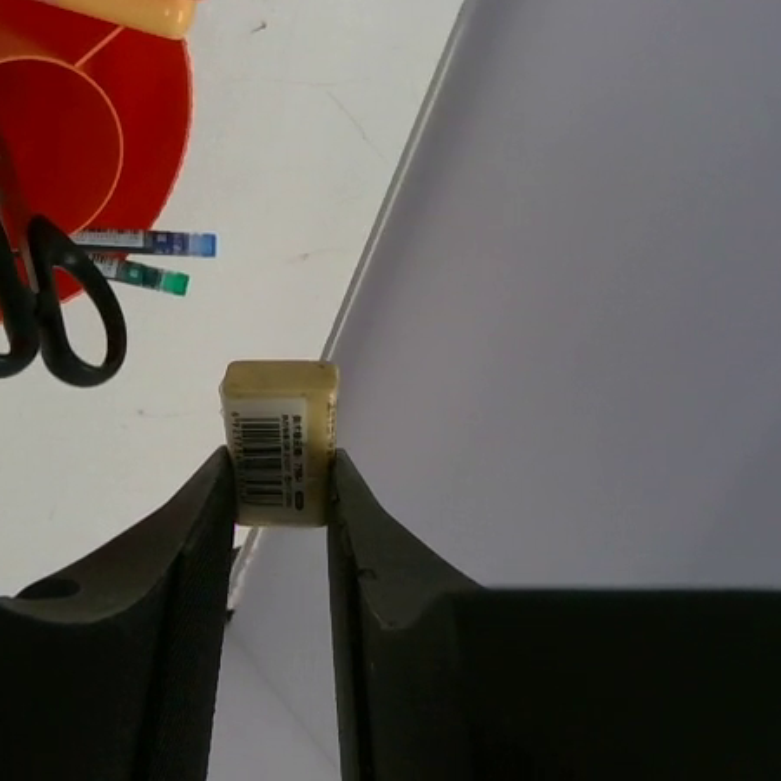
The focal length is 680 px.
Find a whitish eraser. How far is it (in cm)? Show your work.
Pixel: (282, 417)
Endpoints: (278, 361), (278, 525)
Span in the image = 525 − 361 = 164 px
True span ≈ 3.3 cm
Depth = focal length × true span / span in the image = 680 × 3.3 / 164 = 13.7 cm
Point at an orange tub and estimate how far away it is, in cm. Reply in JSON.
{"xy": [150, 120], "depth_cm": 27.6}
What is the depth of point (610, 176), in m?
0.450
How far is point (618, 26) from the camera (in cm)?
43.3
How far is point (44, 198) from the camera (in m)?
0.238
